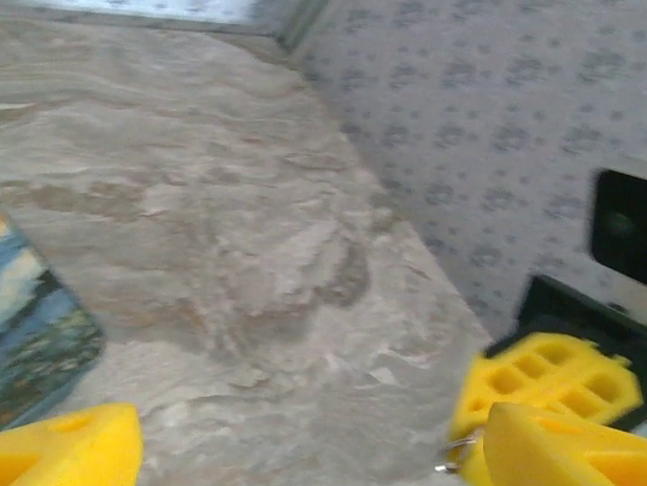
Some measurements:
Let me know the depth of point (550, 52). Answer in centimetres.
58 cm

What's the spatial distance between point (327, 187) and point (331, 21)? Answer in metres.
0.31 m

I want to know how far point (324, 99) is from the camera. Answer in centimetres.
77 cm

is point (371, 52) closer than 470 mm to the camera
No

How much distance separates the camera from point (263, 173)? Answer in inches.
22 in

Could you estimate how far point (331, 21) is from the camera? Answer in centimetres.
76 cm

